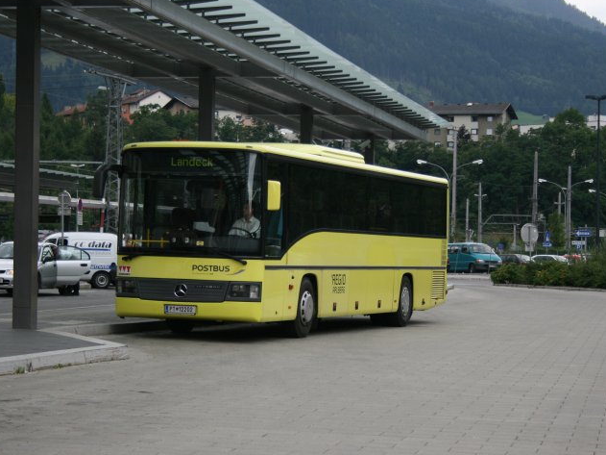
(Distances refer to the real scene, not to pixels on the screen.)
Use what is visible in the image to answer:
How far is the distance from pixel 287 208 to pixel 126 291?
295cm

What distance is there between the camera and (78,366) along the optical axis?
15665mm

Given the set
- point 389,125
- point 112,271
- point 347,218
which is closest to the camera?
point 347,218

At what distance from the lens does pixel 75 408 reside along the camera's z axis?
37.6 feet

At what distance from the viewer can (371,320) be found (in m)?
27.3

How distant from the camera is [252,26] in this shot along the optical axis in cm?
2377

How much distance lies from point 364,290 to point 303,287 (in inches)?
113

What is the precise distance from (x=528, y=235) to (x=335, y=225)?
39.2 metres

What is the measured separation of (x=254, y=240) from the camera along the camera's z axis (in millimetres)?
20192

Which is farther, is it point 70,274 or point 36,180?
point 70,274

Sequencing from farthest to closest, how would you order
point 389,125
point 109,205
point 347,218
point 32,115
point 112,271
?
point 109,205
point 112,271
point 389,125
point 347,218
point 32,115

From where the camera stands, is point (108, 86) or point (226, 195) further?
point (108, 86)

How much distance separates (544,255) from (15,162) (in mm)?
61433

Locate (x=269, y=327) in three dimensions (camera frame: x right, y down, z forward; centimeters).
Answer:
(-65, 192, 2489)

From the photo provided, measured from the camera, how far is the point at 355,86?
30700 mm

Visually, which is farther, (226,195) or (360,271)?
(360,271)

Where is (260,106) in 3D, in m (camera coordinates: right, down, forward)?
(-1.10, -3.15, 33.72)

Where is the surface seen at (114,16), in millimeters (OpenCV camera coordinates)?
(-2962, -3309, 20375)

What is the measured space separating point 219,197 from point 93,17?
11.2 ft

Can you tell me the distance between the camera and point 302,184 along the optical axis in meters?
21.7

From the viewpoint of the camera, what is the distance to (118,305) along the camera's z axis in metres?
20.5

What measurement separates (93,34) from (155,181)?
12.8 feet

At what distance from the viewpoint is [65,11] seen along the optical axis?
19879 mm
